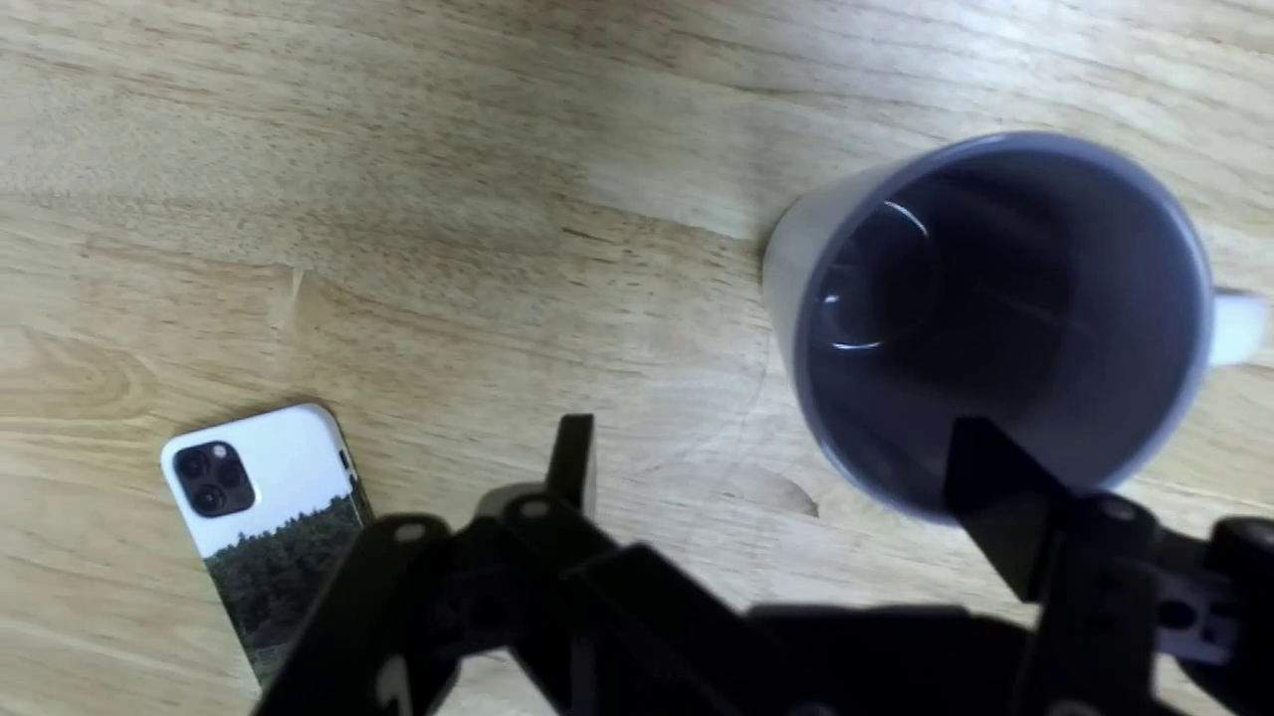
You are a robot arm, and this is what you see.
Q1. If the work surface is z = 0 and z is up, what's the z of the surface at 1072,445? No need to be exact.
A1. 0.11 m

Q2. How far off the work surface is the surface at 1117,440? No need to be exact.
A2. 0.12 m

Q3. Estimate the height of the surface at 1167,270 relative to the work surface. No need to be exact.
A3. 0.12 m

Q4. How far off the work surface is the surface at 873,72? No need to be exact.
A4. 0.00 m

